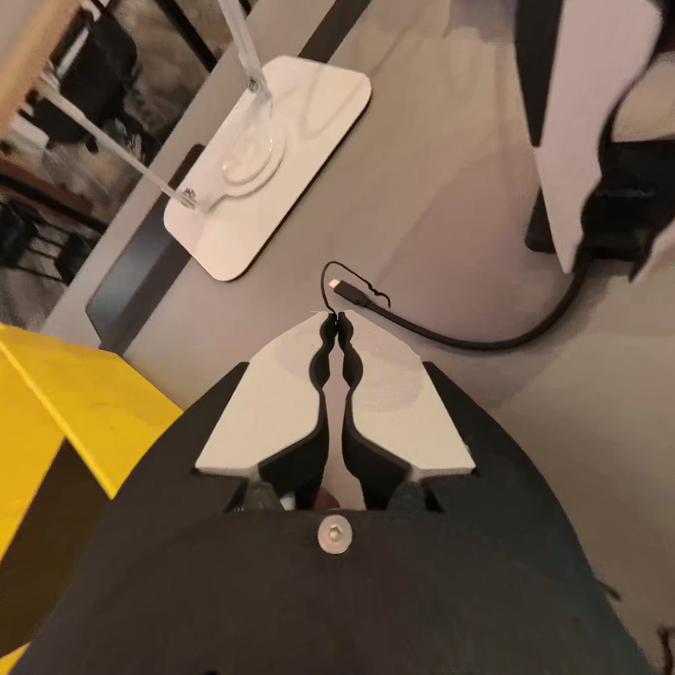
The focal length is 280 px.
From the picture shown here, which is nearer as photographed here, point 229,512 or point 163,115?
point 229,512

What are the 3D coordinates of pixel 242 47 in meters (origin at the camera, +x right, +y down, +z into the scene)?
(-0.085, -0.258, 0.252)

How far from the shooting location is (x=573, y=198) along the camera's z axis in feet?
0.384

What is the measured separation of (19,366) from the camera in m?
0.179

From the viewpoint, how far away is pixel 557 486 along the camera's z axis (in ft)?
0.464

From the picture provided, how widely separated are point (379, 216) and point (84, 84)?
1.608 meters

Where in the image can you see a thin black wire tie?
(322, 283)

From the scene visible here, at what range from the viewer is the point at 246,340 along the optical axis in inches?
9.57

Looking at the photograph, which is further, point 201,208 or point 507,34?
point 201,208

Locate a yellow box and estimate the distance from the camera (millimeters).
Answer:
[73, 402], 172 millimeters

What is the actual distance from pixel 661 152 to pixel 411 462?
8.13 inches

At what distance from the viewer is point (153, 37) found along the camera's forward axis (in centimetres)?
226.6

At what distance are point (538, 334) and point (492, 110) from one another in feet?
0.538

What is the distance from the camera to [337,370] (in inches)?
7.99

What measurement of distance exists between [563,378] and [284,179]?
0.262 meters

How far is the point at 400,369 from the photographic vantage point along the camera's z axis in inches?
3.59

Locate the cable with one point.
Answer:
(475,345)

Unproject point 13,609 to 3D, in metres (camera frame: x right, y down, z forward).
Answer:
(-0.213, 0.179, 0.187)

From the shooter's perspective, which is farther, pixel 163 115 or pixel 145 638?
pixel 163 115

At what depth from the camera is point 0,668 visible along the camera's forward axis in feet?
0.632
